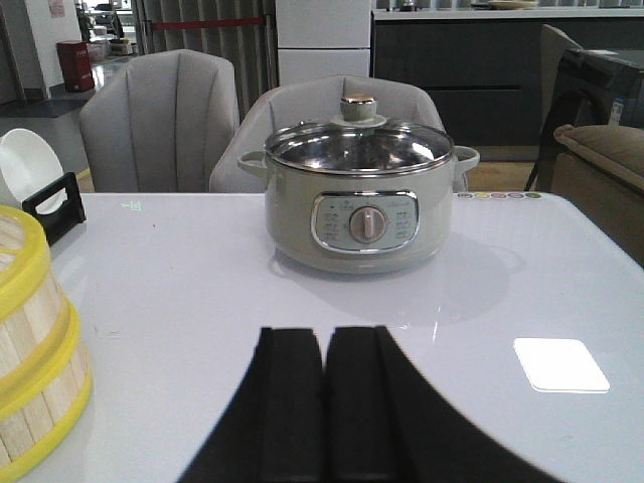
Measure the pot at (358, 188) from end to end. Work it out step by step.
Real span ≈ 25.0 cm
Edges: (265, 146), (447, 233)
Span in the image = √((447 - 265)² + (233 - 146)²) = 202 px
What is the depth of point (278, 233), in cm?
61.1
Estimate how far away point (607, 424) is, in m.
0.396
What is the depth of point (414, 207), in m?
0.551
